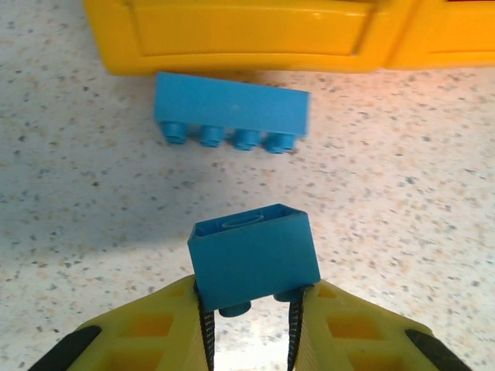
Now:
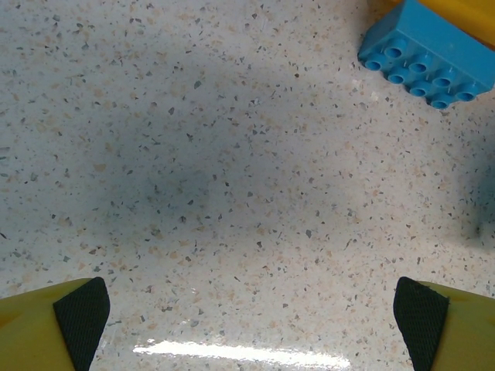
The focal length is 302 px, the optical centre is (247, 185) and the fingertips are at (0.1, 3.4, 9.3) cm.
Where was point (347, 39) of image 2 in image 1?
[143, 117]
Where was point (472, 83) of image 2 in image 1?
[282, 136]
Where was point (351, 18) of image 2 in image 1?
[140, 90]
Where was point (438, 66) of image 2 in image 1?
[235, 130]
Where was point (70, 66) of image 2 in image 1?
out of view
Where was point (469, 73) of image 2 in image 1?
[270, 129]
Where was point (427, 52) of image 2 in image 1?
[209, 126]
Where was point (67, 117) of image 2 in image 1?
out of view
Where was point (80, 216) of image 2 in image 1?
out of view
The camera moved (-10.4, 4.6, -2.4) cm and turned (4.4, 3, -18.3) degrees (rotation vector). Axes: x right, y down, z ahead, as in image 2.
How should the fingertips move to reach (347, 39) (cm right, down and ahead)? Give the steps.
In image 1: (143, 117)
Lens distortion: small
Without the rotation = (143, 117) rotated by (-4.4, -3, 18.3) degrees = (150, 108)
Parallax in x = 150 - 347 = -197 px
Pixels from centre = 150 - 247 = -97 px
Depth = (focal length * move right - pixels from centre * move ahead) / parallax = (302 * (-10.4) - (-97) * (-2.4)) / (-197) = (-3140.8 - 232.8) / (-197) = -3373.6 / (-197) = 17.1 cm
Right of the camera = (x - centre x) * depth / focal length = (347 - 247) * 17.1 / 302 = 5.7 cm
Down from the camera = (y - centre y) * depth / focal length = (39 - 185) * 17.1 / 302 = -8.3 cm
From the fingertips = (right, down, depth) - fingertips = (5.7, -8.3, 17.1) - (0.1, 3.4, 9.3) = (5.6, -11.7, 7.8) cm
Between the fingers? no
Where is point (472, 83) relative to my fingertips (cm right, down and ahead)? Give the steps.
In image 1: (282, 136)
Lens distortion: small
Without the rotation = (282, 136) rotated by (-4.4, -3, 18.3) degrees = (276, 170)
Parallax in x = 276 - 472 = -196 px
Pixels from centre = 276 - 247 = 29 px
Depth = (focal length * move right - pixels from centre * move ahead) / parallax = (302 * (-10.4) - 29 * (-2.4)) / (-196) = (-3140.8 - (-69.6)) / (-196) = -3071.2 / (-196) = 15.7 cm
Right of the camera: about 11.9 cm
Down from the camera: about -5.3 cm
From the fingertips = (right, down, depth) - fingertips = (11.9, -5.3, 15.7) - (0.1, 3.4, 9.3) = (11.8, -8.7, 6.4) cm
Between the fingers? no
